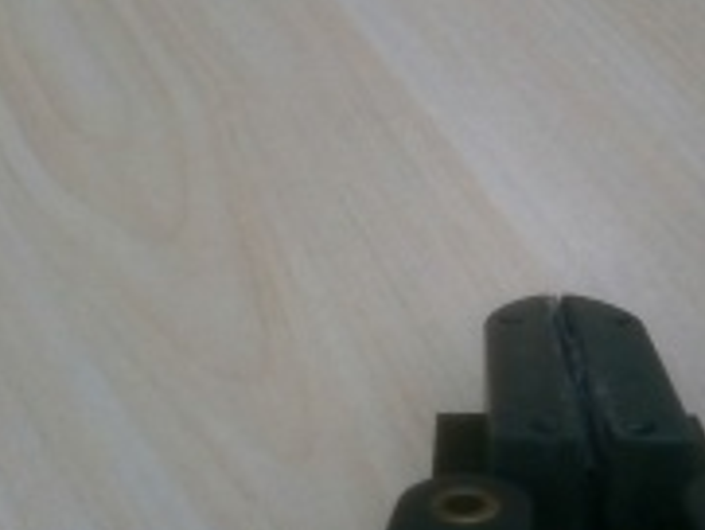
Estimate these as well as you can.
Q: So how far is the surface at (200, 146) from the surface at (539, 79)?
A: About 6.1 cm apart.
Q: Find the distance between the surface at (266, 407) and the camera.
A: About 13.4 cm.
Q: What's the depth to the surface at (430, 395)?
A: Depth: 12.9 cm.
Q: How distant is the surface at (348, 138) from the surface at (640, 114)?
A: They're about 5.1 cm apart.
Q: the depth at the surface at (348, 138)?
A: 15.1 cm.
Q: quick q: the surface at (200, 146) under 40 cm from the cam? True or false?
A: True
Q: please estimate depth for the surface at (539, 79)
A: It's 14.8 cm away.
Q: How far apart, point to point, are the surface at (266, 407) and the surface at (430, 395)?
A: My estimate is 2.6 cm.
